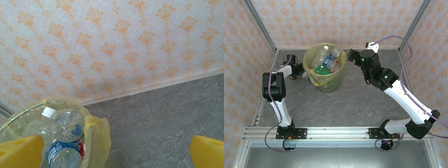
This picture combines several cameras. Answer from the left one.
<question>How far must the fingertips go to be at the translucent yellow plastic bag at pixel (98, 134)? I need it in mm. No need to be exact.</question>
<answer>163</answer>
